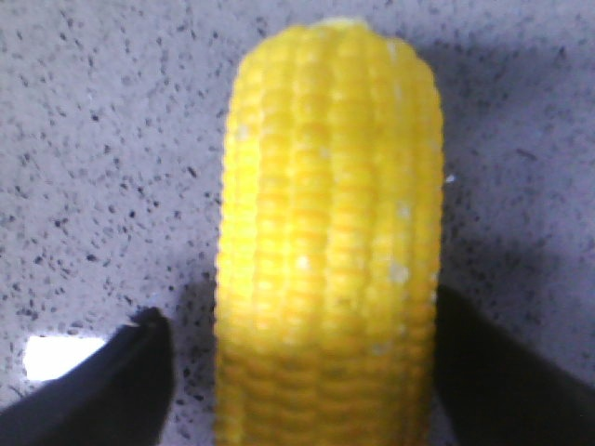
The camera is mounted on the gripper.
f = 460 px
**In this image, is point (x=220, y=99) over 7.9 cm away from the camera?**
Yep.

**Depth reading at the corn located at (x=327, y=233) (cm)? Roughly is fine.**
9 cm.

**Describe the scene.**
A bright yellow ear of corn, possibly a toy, lies on a speckled grey surface. Blurry dark gripper fingers sit on either side of it near the bottom of the view. A bright white patch shows at the lower left.

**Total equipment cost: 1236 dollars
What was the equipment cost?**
The equipment cost was 1236 dollars.

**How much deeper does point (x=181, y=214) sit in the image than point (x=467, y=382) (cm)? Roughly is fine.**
4 cm.

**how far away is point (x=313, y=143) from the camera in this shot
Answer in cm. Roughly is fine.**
9 cm.

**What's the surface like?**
Grey with dark speckles

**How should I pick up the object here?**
Grip it gently across its sides

